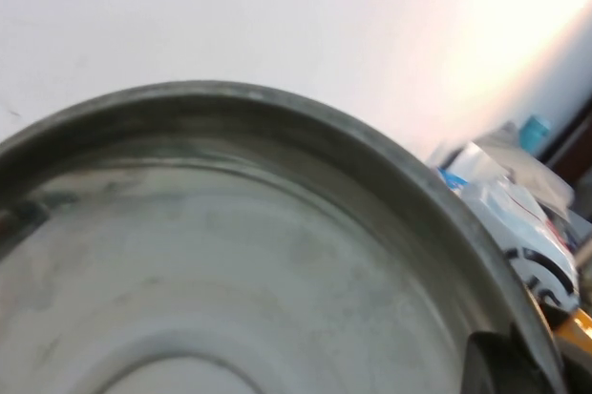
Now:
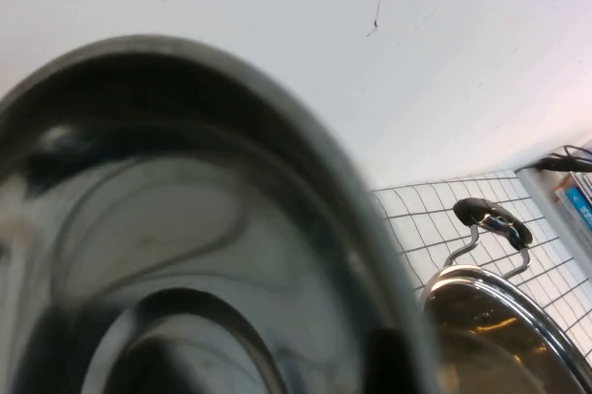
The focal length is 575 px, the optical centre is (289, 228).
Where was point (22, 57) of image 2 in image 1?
out of view
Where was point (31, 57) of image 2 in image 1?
out of view
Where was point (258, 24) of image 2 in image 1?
out of view
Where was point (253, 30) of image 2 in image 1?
out of view
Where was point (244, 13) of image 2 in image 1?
out of view
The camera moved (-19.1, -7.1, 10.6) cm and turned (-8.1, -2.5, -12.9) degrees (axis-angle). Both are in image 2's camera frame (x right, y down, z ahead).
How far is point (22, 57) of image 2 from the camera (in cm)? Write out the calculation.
Same point in image 1: out of view, so can't triangulate
Depth by eye ≈ 20.4 cm
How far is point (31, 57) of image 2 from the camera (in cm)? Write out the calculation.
Same point in image 1: out of view, so can't triangulate
Depth by eye ≈ 20.6 cm
